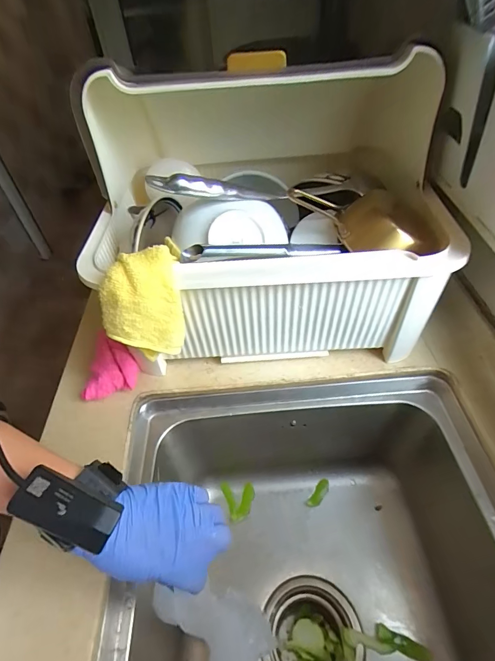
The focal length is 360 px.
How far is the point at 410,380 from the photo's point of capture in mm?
501

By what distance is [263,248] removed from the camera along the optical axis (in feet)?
1.287

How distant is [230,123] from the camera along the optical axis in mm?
448

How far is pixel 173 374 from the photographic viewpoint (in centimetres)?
50.1

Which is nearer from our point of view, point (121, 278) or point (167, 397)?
point (121, 278)

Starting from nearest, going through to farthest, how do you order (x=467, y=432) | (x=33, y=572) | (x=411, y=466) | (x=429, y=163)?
(x=33, y=572)
(x=429, y=163)
(x=467, y=432)
(x=411, y=466)

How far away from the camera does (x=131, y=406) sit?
49.5 centimetres

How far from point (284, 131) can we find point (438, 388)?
40.4 cm

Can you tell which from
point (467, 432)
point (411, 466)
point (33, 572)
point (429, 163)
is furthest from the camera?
point (411, 466)

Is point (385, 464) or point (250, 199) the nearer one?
point (250, 199)

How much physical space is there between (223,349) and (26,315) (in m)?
1.855

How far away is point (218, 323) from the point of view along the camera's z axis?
43.5 centimetres

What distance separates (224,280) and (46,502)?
238 millimetres

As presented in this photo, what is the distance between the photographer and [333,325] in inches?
17.58

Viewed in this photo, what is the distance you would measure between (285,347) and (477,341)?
0.256 m

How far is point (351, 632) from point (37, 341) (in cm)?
196.7

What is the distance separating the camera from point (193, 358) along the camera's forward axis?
19.86 inches

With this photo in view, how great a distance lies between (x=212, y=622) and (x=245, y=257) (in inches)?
16.47

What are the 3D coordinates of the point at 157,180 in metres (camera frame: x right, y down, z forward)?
(-0.093, -0.155, 0.375)

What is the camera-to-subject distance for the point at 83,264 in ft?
1.322

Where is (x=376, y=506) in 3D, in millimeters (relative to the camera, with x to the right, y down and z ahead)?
(212, 290, 595)

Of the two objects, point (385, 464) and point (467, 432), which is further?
point (385, 464)

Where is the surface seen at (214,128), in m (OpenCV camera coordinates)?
(-0.042, -0.258, 0.461)
